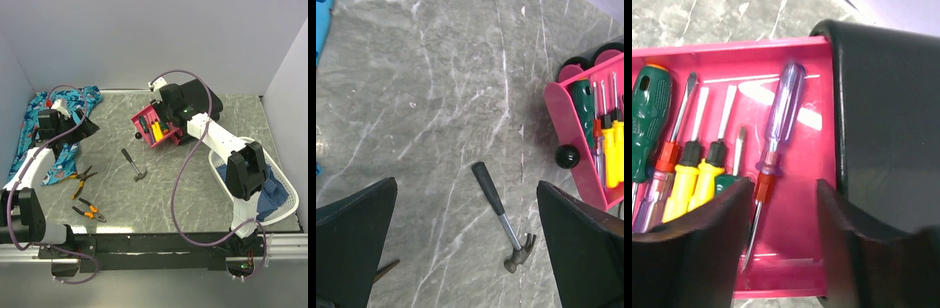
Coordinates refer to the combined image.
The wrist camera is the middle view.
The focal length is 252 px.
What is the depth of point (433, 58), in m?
0.31
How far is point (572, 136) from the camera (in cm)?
29.9
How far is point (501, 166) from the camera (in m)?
0.37
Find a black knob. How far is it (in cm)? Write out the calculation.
Location: (566, 156)
Opposite edges: (555, 156), (580, 156)
Apparent size = 580 - 555 = 25 px
Physical size ≈ 2.9 cm
Depth = focal length * physical size / apparent size = 252 * 2.9 / 25 = 29.2 cm
